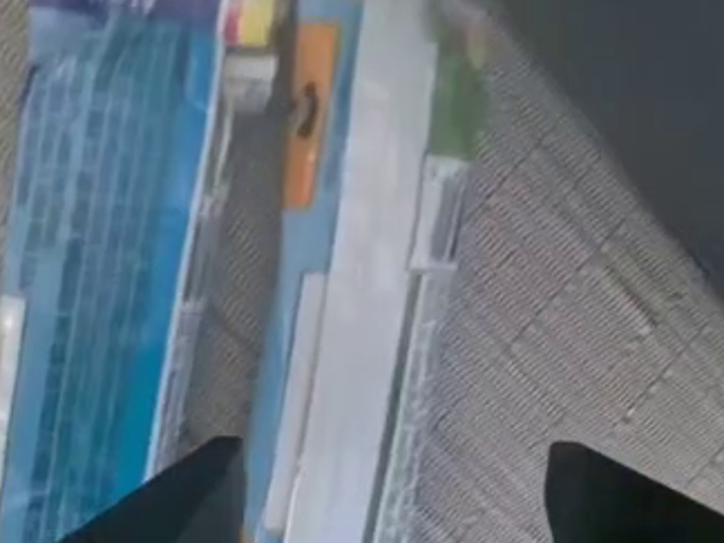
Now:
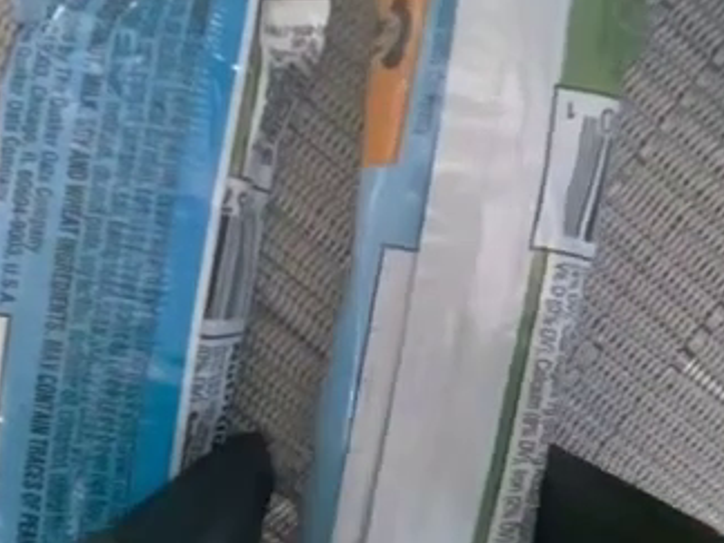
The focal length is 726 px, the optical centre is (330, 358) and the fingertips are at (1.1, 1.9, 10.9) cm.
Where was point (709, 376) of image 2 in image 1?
[522, 373]
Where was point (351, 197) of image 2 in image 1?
[276, 234]
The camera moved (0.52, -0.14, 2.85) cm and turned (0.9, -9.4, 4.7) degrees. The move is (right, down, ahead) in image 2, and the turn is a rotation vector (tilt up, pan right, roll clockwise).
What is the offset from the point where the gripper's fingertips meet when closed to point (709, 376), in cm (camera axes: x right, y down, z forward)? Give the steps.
Match in image 1: (522, 373)
Lens distortion: small
With the camera's turn undone = (522, 373) rotated by (-0.9, 9.4, -4.7) degrees = (658, 364)
Disparity in x = 658 - 709 = -51 px
Pixels from centre = 658 - 330 = 328 px
Depth = (focal length * move right - pixels from centre * move ahead) / disparity = (726 * 0.52 - 328 * 2.85) / (-51) = (377.52 - 934.8) / (-51) = -557.28 / (-51) = 10.9 cm
Right of the camera = (x - centre x) * depth / focal length = (709 - 330) * 10.9 / 726 = 5.7 cm
Down from the camera = (y - centre y) * depth / focal length = (376 - 358) * 10.9 / 726 = 0.3 cm
From the fingertips = (right, down, depth) - fingertips = (5.7, 0.3, 10.9) - (1.1, 1.9, 10.9) = (4.6, -1.6, 0.0) cm
Is that point where the fingertips would close? maybe
